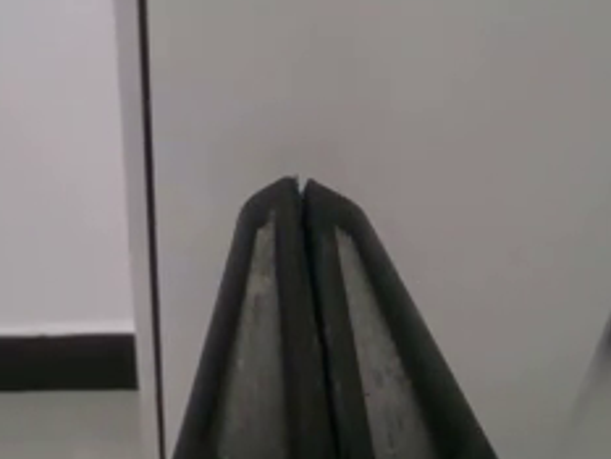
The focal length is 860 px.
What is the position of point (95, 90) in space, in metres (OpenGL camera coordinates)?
(-0.156, 0.103, -0.629)

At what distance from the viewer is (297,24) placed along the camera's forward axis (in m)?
0.33

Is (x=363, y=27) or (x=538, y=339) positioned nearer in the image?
(x=363, y=27)

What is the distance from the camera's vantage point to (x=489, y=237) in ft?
1.34

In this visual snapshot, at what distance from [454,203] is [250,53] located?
4.76 inches

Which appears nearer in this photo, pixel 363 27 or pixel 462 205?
pixel 363 27

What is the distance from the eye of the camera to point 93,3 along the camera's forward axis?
0.59m

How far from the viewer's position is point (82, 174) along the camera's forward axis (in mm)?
673

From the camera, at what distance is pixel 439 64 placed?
34.8 cm

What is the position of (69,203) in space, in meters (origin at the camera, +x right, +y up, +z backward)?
(-0.193, 0.021, -0.686)

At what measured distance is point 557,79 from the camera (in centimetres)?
36.2

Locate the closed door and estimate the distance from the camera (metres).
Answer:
(447, 1), 0.333 metres

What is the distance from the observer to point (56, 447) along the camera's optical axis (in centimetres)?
75.3

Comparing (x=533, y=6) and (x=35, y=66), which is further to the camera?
(x=35, y=66)

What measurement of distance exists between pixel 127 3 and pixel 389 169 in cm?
13.3

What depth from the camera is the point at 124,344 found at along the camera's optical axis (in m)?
0.77

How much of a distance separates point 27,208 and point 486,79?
446mm

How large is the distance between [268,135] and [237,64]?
35 mm
